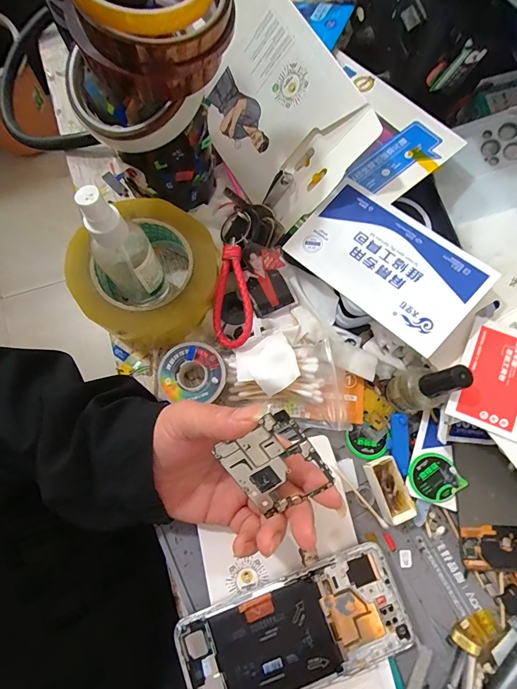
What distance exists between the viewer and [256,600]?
0.850ft

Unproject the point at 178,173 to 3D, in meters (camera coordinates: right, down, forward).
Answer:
(-0.066, -0.141, 0.290)

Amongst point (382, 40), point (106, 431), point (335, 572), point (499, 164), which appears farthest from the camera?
point (382, 40)

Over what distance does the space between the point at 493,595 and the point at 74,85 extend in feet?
1.806

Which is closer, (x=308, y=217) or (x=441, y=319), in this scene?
(x=441, y=319)

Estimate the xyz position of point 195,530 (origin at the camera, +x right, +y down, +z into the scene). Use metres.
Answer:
(-0.051, 0.150, 0.284)

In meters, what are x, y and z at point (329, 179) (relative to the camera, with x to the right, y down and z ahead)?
(0.058, -0.135, 0.287)

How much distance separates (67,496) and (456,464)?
291 mm

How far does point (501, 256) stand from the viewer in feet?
0.936

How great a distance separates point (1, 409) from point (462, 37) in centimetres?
44.4

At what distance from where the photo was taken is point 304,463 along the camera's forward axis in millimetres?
236

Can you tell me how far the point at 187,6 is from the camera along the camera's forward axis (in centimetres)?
19.7

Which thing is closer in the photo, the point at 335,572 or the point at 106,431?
the point at 106,431

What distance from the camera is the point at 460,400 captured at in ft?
0.844

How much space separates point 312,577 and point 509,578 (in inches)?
6.18

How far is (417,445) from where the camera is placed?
0.959ft

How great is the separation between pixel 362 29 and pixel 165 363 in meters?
0.402

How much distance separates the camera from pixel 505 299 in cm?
27.8

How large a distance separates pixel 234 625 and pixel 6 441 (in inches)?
8.38

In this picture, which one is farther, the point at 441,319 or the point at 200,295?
the point at 200,295

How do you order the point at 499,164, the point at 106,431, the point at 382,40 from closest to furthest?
the point at 106,431, the point at 499,164, the point at 382,40

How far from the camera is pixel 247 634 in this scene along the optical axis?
0.255m

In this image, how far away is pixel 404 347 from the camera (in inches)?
11.63
